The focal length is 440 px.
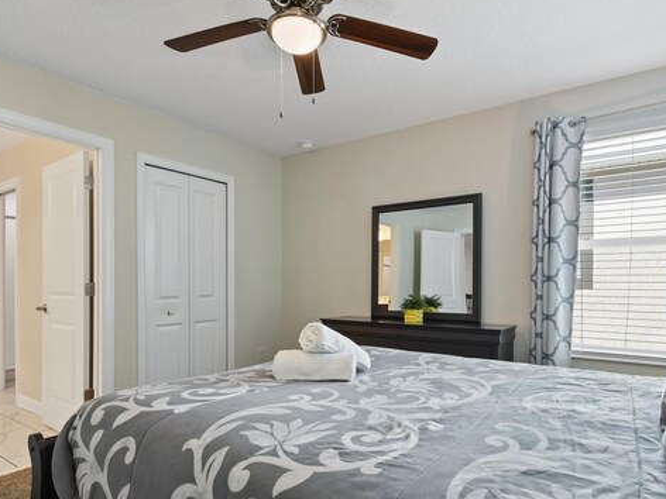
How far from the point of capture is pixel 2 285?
483cm

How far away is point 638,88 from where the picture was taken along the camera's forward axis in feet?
9.05

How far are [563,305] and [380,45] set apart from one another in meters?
2.06

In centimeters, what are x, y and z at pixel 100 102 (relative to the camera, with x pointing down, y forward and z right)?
(-105, 330, -165)

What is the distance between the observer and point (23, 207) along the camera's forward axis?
427 centimetres

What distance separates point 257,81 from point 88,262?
1814 mm

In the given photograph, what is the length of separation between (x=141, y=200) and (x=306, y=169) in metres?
1.69

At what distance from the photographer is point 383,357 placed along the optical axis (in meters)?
2.19

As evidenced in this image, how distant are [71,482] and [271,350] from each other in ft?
10.6

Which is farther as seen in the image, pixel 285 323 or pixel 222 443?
pixel 285 323

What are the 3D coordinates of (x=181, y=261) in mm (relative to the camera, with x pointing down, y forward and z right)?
(110, 3832, -1287)

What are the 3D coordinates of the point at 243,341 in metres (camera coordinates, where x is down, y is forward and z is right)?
(0.91, 4.31, -0.87)

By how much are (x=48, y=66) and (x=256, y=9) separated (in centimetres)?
155

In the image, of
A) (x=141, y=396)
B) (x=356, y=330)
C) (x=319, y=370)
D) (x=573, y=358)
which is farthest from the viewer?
(x=356, y=330)

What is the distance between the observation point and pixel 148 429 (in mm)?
1239

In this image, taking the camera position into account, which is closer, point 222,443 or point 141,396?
point 222,443

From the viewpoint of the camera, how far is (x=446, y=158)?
362 cm

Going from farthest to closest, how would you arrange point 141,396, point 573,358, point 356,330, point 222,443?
point 356,330 → point 573,358 → point 141,396 → point 222,443

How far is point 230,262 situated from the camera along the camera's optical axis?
13.8 feet

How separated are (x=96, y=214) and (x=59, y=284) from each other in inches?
28.8

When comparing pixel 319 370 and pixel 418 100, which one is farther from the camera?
pixel 418 100

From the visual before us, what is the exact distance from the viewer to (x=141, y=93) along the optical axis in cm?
331

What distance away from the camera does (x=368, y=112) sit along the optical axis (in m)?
3.52
